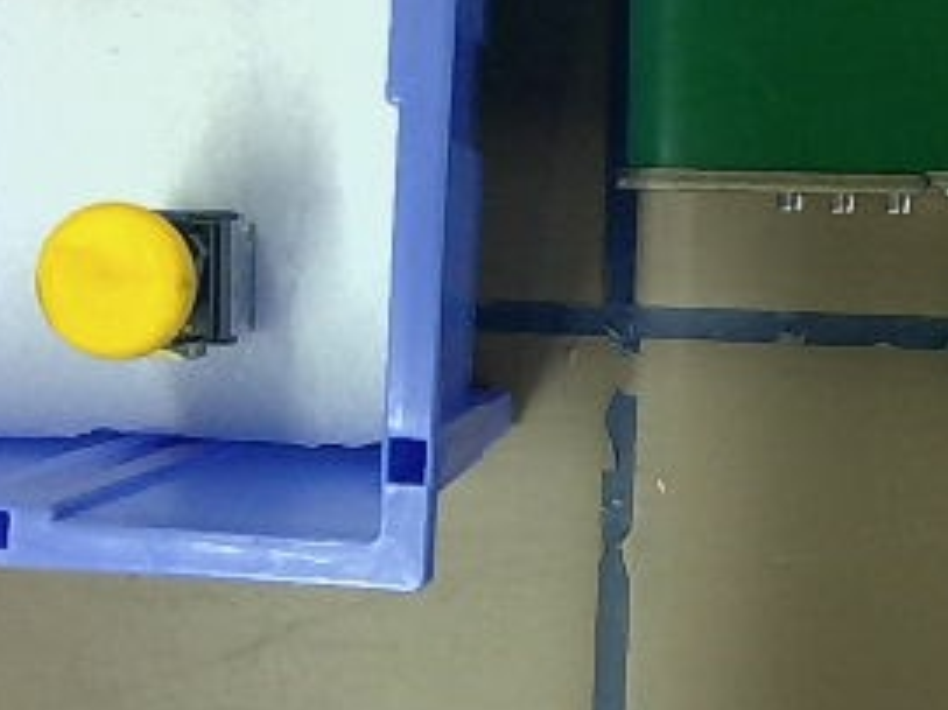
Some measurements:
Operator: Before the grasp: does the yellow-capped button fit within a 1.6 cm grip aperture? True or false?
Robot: false
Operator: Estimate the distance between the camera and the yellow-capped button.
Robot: 39.0 cm
